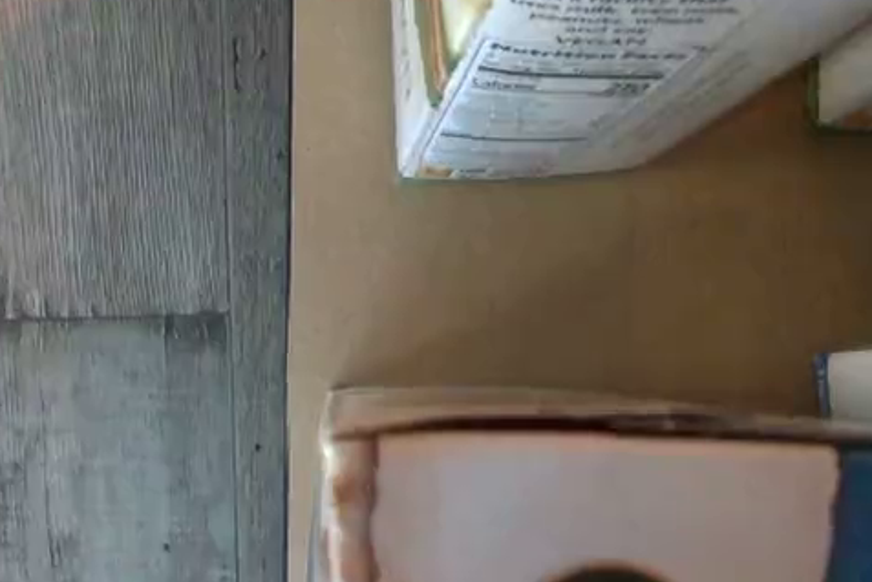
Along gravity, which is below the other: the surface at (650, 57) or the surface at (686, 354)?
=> surface at (686, 354)
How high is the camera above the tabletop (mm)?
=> 300
